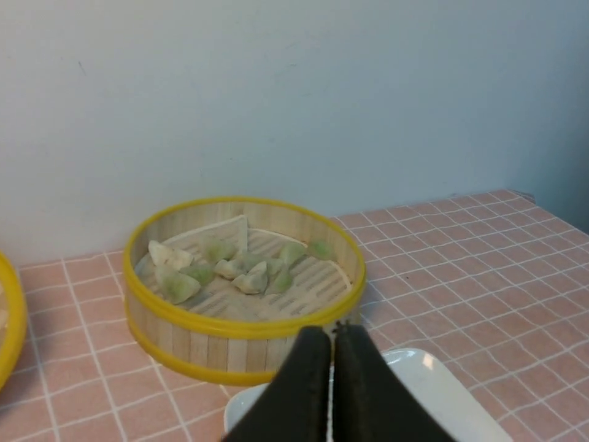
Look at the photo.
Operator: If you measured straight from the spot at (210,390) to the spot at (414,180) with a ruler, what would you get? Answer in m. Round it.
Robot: 0.52 m
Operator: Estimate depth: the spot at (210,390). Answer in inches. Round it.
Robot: 20 in
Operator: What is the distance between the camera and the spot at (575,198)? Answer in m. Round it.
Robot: 1.13 m
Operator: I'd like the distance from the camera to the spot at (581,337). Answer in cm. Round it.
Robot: 65 cm
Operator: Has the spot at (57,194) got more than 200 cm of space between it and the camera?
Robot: no
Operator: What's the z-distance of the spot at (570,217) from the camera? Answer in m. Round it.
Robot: 1.15 m
